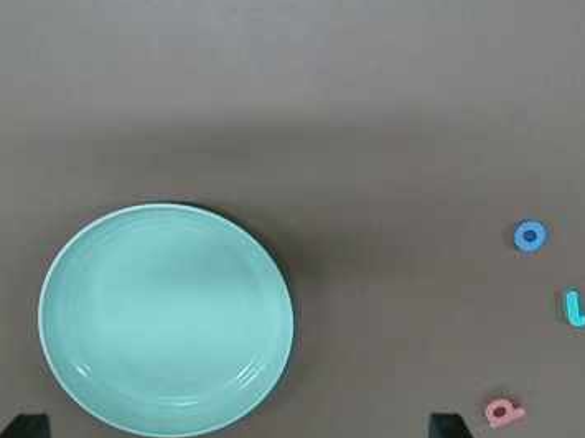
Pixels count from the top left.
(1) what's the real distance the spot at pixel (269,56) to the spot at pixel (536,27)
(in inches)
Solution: 8.1 inches
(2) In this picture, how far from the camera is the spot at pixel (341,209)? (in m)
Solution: 0.511 meters
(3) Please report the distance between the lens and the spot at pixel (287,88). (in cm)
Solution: 48.4 centimeters
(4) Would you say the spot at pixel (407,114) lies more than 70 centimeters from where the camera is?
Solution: nope
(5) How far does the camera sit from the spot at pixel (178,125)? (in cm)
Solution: 48.7 centimeters
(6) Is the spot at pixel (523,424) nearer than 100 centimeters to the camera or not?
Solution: yep
